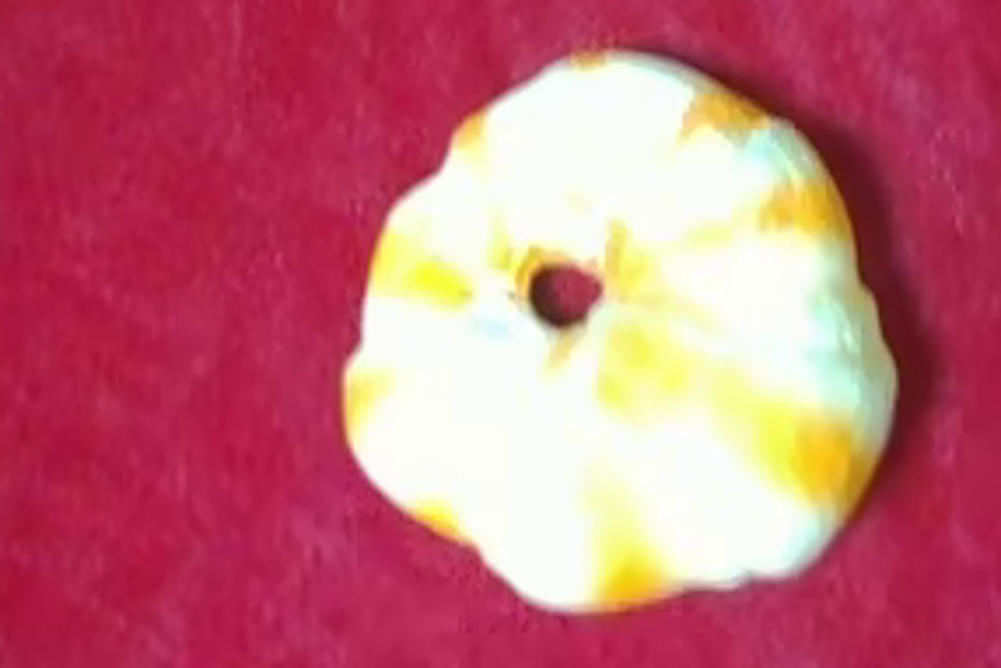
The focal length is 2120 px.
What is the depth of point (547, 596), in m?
0.419
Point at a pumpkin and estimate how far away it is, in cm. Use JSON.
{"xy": [617, 334], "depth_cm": 40.7}
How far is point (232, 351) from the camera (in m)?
0.451
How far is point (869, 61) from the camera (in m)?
0.446
